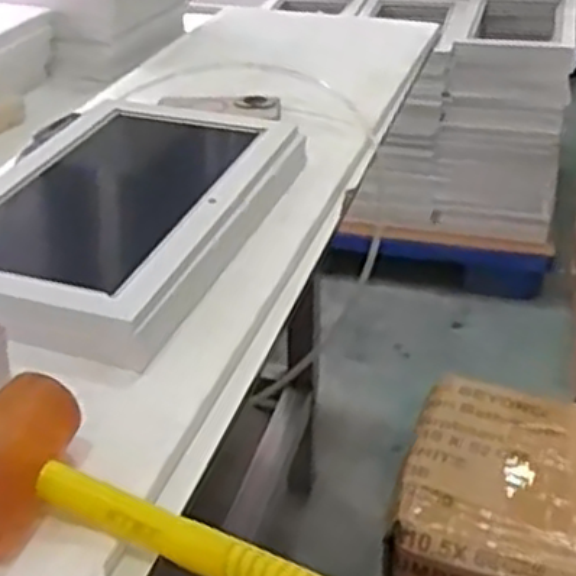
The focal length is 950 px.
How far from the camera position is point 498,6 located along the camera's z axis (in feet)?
7.815

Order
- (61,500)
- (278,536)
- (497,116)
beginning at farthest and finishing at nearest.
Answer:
(497,116) → (278,536) → (61,500)

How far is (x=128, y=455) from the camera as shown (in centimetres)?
71.5

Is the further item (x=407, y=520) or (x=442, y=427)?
(x=442, y=427)

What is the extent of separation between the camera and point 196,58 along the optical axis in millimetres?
1430

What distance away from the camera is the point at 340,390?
2158mm

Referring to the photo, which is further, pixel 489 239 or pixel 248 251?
pixel 489 239

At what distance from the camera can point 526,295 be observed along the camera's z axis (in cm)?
234.8

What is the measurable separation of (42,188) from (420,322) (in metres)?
0.907

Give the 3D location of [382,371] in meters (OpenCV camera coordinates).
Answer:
(0.209, 0.181, 2.167)

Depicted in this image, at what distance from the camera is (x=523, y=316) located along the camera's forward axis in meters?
2.278

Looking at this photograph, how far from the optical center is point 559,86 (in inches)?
83.88

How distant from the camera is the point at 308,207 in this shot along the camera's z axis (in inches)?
41.34

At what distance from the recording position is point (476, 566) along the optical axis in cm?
88.5

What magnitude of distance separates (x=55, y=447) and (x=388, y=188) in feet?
5.507

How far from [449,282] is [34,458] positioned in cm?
180.6

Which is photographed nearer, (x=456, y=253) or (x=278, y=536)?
(x=278, y=536)

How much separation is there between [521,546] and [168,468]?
0.346 m

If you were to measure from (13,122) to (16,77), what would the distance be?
70 mm

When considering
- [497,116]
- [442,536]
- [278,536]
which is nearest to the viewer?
[442,536]

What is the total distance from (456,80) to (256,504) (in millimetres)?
1114

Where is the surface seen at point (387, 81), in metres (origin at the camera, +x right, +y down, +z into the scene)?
(0.159, -0.331, 1.502)

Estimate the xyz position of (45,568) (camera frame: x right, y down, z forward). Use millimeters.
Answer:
(-153, 175, 611)
